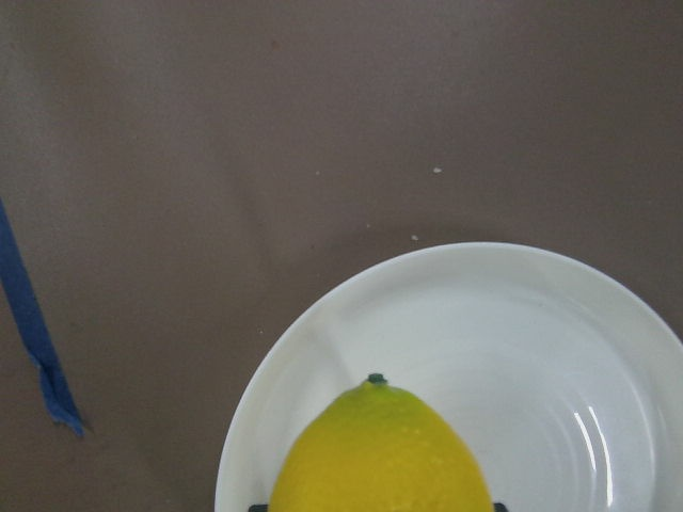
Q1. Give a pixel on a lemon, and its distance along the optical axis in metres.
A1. (380, 452), 0.156 meters

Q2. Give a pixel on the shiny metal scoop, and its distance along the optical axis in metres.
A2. I can't spot any shiny metal scoop.

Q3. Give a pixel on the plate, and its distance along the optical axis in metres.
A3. (533, 342), 0.191 meters

